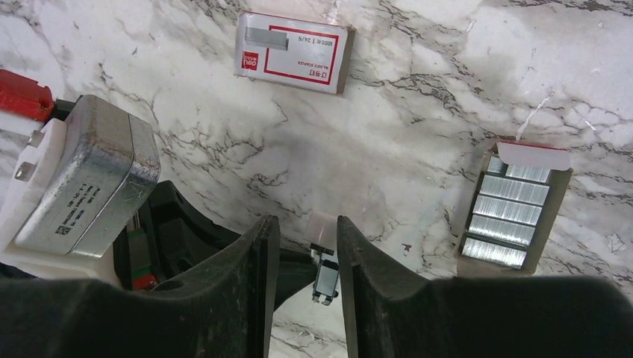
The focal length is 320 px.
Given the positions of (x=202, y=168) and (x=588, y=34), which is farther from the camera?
(x=202, y=168)

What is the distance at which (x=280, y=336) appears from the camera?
272 mm

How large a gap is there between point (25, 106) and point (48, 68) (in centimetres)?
21.4

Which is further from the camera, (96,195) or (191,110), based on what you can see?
(191,110)

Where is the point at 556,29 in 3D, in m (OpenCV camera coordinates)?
(0.121, -0.077, 0.163)

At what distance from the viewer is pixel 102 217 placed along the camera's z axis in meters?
0.108

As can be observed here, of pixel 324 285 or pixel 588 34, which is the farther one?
pixel 324 285

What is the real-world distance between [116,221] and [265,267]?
5.5cm

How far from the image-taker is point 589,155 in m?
0.173

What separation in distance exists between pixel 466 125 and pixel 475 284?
0.174 metres

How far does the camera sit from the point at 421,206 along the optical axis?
0.680 feet

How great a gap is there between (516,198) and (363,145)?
9.3 cm

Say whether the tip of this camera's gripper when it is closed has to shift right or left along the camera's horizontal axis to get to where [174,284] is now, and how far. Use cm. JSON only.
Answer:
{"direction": "left", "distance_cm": 2.7}

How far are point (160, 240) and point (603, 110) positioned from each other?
225 millimetres

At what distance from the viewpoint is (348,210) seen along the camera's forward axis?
22.2 cm

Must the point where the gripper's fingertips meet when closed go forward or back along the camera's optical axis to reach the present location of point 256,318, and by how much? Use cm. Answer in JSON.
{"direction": "back", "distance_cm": 5.7}

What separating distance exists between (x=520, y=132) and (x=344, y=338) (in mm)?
192

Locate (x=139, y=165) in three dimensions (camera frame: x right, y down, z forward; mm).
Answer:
(-58, -5, 104)

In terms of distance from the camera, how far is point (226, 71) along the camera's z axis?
0.220m

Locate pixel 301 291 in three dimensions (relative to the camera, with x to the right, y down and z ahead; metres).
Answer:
(-0.013, 0.086, 0.253)

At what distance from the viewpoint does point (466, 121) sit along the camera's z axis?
186 millimetres

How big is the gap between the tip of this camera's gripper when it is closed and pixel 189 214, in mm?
64

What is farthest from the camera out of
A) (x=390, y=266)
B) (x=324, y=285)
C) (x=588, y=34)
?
(x=324, y=285)

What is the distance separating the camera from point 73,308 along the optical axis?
0.032m

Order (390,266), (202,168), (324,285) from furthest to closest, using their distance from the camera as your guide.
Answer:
(202,168) > (324,285) > (390,266)

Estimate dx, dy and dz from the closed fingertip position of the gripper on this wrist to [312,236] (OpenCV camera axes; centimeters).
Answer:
(0.1, 2.2, 8.7)

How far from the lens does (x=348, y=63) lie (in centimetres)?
19.3
